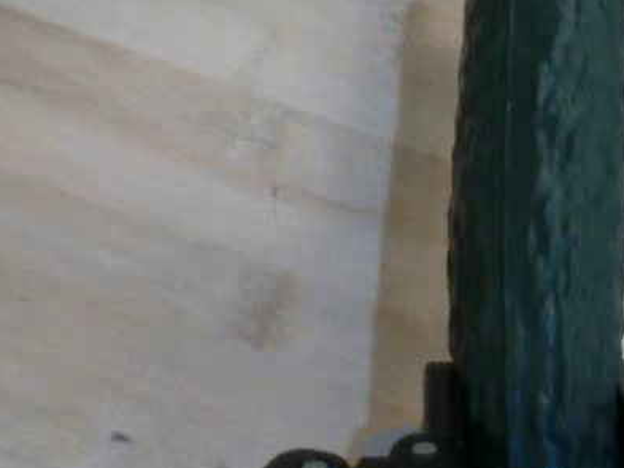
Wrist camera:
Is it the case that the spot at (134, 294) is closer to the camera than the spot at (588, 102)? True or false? false
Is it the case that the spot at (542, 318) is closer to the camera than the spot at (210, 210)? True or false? true
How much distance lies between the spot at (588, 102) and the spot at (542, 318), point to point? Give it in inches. around 1.5 inches
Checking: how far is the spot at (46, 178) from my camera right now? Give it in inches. around 10.3 inches
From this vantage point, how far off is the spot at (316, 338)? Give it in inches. around 9.7 inches
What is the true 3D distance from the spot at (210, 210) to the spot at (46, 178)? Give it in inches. around 1.7 inches
